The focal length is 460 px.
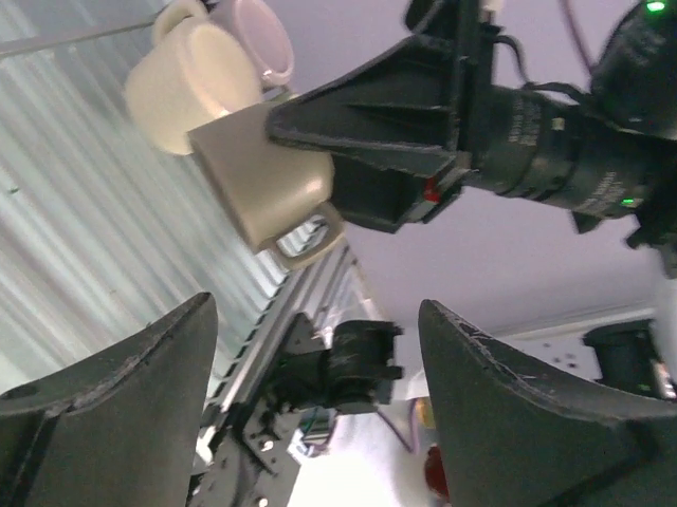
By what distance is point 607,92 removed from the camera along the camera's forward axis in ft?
0.735

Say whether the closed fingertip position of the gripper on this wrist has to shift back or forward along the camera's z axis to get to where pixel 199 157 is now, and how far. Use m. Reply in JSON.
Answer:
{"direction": "forward", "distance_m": 0.046}

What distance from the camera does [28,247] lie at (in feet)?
1.080

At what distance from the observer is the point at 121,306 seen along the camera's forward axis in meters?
0.384

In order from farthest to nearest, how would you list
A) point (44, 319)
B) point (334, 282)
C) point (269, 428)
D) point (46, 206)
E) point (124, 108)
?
1. point (334, 282)
2. point (269, 428)
3. point (124, 108)
4. point (46, 206)
5. point (44, 319)

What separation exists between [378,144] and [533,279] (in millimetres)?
630

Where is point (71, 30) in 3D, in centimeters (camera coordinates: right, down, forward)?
(-25.5, -21.3, 42.1)

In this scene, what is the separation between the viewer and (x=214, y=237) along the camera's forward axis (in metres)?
0.511

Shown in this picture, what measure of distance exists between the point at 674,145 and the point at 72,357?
409mm

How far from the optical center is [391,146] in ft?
0.629

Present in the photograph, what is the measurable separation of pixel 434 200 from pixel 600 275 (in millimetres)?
598

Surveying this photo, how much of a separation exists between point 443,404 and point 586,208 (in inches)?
7.35

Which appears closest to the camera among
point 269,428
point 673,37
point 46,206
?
point 673,37

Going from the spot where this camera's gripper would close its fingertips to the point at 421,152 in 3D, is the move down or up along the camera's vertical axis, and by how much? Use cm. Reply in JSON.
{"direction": "up", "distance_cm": 6.0}

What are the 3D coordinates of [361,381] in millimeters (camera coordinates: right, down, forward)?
(22, 127, 449)

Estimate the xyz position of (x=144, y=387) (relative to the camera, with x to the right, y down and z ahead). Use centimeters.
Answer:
(-3.7, 2.6, 8.6)

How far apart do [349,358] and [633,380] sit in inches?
10.41

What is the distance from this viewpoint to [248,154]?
0.633ft

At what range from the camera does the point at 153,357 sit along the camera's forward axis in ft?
0.300

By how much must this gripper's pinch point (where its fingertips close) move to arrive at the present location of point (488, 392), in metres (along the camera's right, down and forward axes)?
(0.036, 0.008, -0.063)

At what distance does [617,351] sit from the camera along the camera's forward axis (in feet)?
1.463

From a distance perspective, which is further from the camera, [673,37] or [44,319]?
[44,319]

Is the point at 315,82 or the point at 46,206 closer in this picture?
the point at 46,206

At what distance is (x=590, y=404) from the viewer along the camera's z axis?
0.067 m

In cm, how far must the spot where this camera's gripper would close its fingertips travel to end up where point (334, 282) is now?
56.8

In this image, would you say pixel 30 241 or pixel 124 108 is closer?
pixel 30 241

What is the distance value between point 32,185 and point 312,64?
42.0cm
